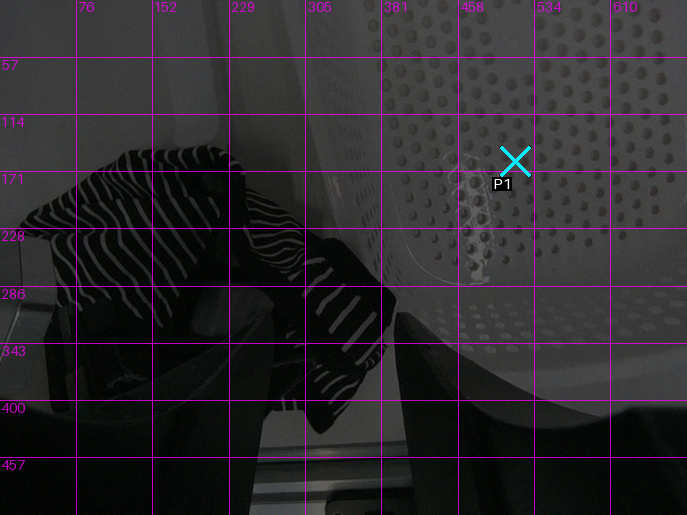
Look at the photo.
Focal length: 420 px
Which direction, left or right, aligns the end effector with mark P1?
Right
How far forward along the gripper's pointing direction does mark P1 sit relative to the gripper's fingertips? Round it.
Around 14 cm
